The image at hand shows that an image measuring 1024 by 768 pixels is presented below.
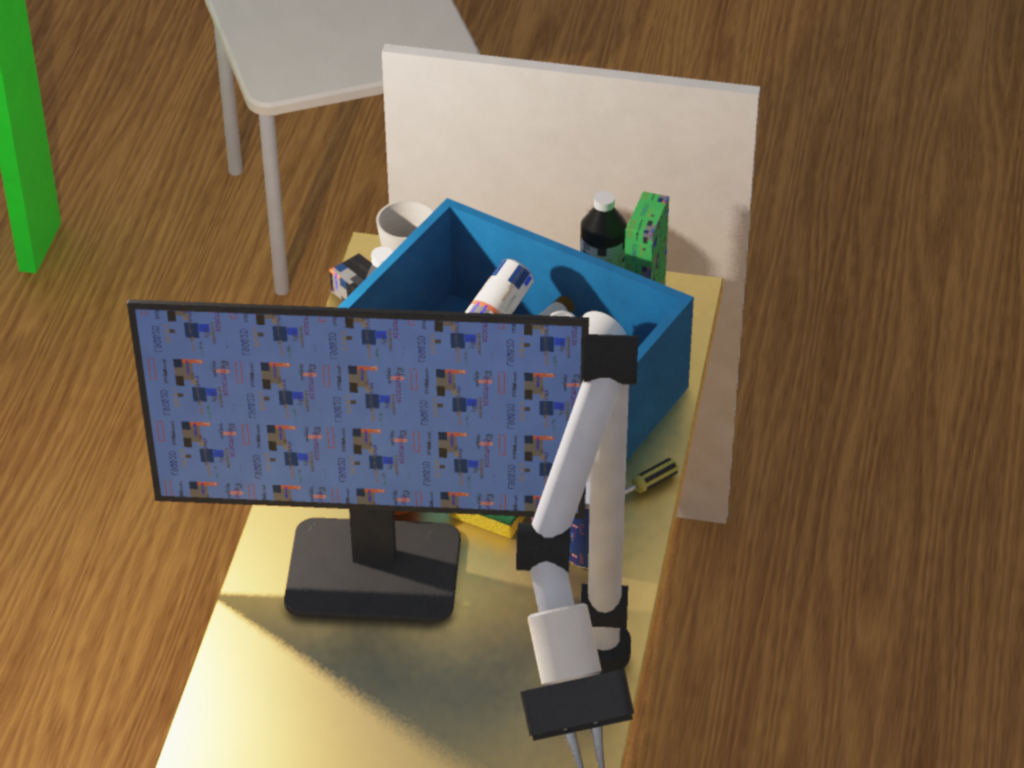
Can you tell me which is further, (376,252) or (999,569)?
(999,569)

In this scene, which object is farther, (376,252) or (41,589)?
(41,589)

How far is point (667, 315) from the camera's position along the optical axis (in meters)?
3.528

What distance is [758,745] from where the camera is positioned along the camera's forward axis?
4.215 m

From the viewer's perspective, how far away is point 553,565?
2881 millimetres

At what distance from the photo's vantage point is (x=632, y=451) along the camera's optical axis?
11.719ft

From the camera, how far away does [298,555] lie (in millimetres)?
3432

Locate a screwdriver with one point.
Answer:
(653, 476)

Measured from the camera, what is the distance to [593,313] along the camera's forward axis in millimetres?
3577

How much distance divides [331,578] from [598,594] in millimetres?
398

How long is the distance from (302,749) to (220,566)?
1319 mm

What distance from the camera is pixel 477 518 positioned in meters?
3.468

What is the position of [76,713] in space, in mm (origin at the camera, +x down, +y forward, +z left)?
(537, 4269, 710)

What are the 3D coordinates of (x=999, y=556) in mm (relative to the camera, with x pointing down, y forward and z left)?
(297, 4509, -840)

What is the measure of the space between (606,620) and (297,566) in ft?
1.449

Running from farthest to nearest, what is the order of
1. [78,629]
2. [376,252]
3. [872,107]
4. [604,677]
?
[872,107] > [78,629] > [376,252] > [604,677]

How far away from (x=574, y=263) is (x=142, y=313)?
28.81 inches

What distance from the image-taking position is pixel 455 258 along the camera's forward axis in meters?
3.758
